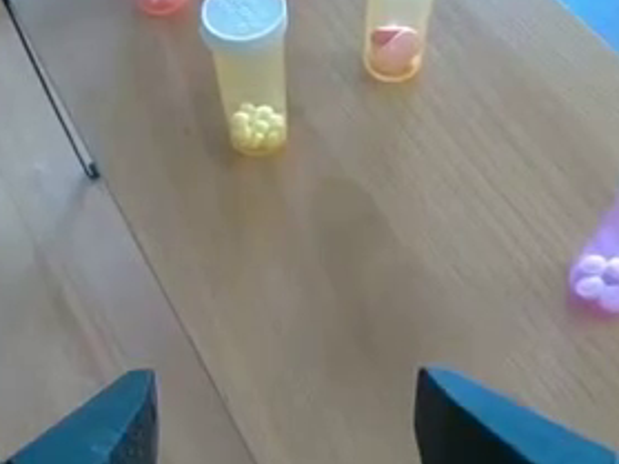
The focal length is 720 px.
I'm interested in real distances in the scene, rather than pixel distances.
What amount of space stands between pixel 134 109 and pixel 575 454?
0.790 ft

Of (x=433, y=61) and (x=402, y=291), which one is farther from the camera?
(x=433, y=61)

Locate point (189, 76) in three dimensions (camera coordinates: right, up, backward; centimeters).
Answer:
(-5.0, 6.3, -29.4)

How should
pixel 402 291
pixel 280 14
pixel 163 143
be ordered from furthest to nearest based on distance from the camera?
pixel 163 143
pixel 402 291
pixel 280 14

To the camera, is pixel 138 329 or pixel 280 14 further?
pixel 138 329

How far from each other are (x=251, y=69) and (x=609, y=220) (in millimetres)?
117

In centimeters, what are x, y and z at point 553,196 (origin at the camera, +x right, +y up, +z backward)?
(8.4, 1.2, -26.3)

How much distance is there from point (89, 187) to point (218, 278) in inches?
9.05

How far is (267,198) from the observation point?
26.5 cm

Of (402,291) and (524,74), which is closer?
(402,291)

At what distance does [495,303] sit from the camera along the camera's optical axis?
0.24 m

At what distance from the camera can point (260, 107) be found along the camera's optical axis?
257 mm

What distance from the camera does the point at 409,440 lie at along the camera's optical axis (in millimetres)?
220

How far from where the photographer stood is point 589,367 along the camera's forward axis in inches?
9.12

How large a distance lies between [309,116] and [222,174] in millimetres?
41

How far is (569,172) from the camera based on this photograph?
26.8cm

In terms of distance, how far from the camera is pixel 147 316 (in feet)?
1.32

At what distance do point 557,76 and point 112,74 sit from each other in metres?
0.18

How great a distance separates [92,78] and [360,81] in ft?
0.36

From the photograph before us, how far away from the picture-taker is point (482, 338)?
23.7 cm

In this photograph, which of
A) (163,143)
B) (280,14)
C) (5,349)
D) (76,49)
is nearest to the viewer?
(280,14)

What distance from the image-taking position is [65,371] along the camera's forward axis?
385 millimetres

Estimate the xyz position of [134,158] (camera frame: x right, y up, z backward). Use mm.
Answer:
(-68, 28, -275)
